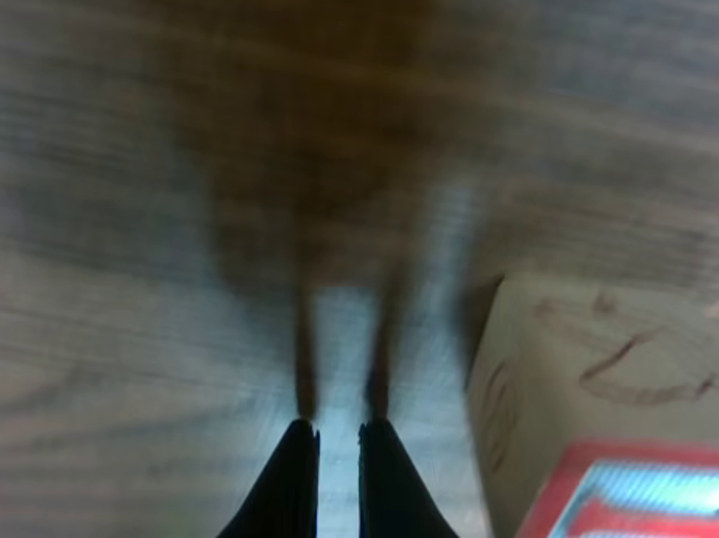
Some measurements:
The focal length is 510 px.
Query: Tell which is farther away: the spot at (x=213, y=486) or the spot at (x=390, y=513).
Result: the spot at (x=213, y=486)
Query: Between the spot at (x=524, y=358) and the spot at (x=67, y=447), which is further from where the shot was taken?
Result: the spot at (x=67, y=447)
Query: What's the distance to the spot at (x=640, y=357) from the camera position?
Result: 0.064 meters
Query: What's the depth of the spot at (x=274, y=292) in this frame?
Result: 0.081 meters
